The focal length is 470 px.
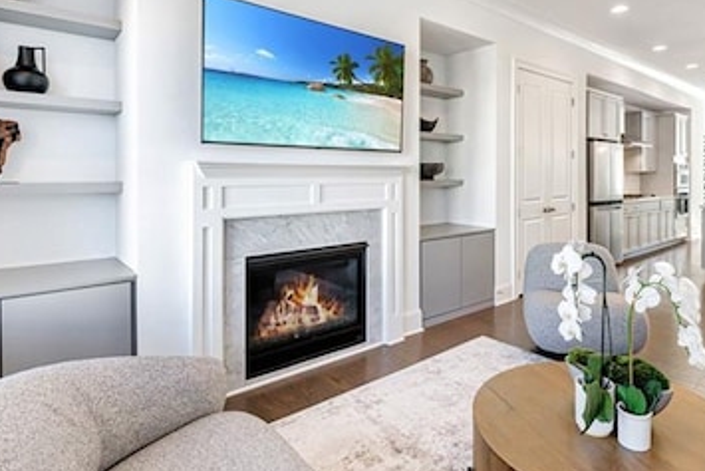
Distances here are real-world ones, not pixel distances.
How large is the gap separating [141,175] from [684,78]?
8.55m

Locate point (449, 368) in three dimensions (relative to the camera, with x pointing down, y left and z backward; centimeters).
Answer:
(85, -67, -317)

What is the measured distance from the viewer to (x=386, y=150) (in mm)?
3484

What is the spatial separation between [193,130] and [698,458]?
2746 mm

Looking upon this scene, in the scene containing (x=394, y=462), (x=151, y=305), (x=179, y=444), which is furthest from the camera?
(x=151, y=305)

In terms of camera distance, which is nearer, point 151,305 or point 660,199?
point 151,305

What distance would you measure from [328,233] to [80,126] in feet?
5.30

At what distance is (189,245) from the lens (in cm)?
280

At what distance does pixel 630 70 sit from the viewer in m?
6.18

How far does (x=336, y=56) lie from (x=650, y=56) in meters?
5.35

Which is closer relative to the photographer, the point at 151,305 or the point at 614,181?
the point at 151,305

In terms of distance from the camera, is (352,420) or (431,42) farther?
(431,42)

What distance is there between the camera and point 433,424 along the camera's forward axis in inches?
99.3

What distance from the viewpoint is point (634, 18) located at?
447cm

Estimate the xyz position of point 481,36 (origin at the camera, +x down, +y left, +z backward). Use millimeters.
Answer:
(-1890, -1238, -4108)

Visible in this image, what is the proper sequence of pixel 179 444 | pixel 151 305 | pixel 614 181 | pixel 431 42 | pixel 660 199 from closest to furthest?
pixel 179 444
pixel 151 305
pixel 431 42
pixel 614 181
pixel 660 199

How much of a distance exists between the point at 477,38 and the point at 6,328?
154 inches

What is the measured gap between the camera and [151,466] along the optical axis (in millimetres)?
1536

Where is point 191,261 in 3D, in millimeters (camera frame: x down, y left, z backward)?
(114, 856, -2798)

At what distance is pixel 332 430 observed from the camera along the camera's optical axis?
2552 millimetres

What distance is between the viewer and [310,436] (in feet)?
8.24

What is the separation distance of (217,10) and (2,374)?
2.05 metres

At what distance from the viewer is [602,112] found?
232 inches
